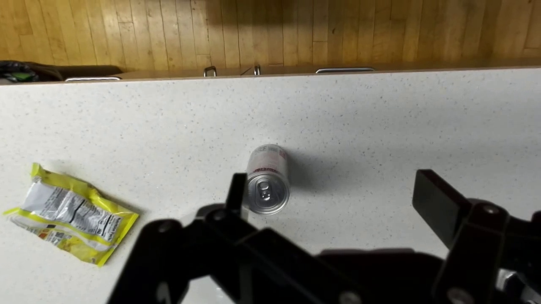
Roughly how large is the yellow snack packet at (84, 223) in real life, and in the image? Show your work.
True size ≈ 14.0 cm
Endpoints: (28, 190), (118, 243)
Size in pixels = √((118 − 28)² + (243 − 190)²) = 104 px
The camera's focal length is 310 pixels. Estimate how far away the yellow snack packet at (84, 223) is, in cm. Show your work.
Distance from the camera = focal length × true size / size in pixels = 310 × 14.0 / 104 = 41.7 cm
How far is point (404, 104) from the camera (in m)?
0.424
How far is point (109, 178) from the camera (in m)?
0.463
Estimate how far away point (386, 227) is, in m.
0.486
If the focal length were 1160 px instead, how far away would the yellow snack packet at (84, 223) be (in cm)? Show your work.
Distance from the camera = focal length × true size / size in pixels = 1160 × 14.0 / 104 = 156.2 cm
